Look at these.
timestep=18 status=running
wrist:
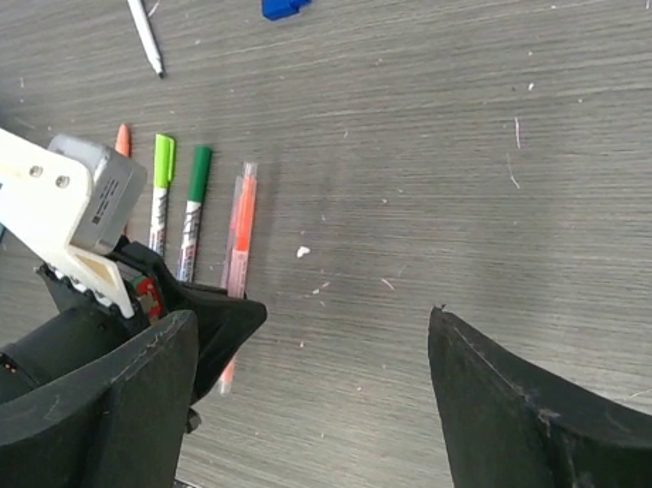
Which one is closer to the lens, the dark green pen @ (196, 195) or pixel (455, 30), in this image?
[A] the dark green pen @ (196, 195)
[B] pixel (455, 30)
[B]
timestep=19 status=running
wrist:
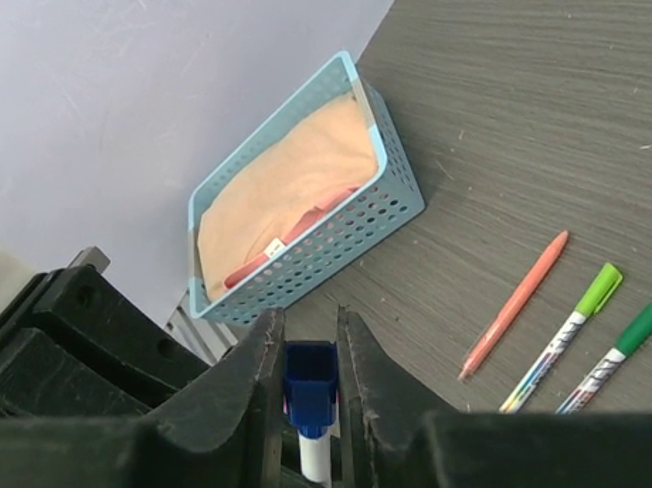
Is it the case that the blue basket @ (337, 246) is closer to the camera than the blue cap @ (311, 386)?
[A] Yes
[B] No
[B]
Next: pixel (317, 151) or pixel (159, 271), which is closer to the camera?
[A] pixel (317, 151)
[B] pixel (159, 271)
[A]
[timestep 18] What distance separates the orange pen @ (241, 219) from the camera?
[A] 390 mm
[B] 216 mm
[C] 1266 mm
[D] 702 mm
[A]
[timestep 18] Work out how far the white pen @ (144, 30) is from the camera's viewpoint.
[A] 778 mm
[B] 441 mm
[B]
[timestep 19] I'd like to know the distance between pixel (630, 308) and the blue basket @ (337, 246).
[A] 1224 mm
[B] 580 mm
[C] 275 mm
[C]
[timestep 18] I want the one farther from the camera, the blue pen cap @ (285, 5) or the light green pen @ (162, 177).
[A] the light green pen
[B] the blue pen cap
[A]
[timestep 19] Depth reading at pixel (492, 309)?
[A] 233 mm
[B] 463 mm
[B]
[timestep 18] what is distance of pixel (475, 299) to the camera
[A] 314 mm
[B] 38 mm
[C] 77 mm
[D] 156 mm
[A]
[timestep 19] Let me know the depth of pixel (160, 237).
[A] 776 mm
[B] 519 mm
[A]
